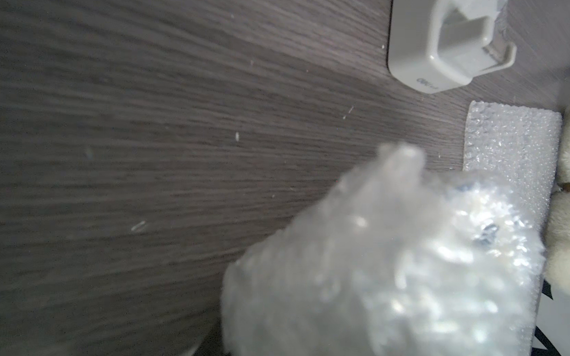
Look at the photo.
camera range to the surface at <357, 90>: 0.11 m.
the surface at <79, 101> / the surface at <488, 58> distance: 0.16 m.
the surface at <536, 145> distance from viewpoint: 0.26 m.
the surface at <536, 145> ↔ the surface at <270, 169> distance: 0.36 m.
